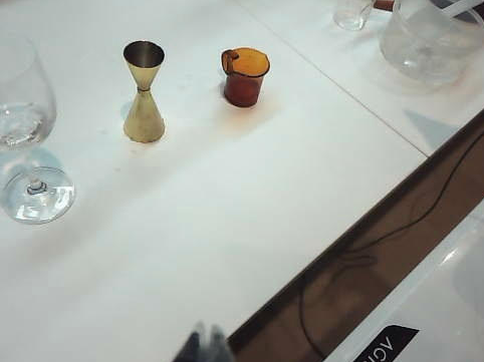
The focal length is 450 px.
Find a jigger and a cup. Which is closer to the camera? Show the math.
Jigger: pixel (144, 126), depth ≈ 56.8 cm
Cup: pixel (246, 65), depth ≈ 63.3 cm
Depths: 56.8 < 63.3
Answer: jigger
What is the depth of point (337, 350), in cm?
47.4
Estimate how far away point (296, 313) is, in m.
1.230
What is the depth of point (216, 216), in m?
0.539
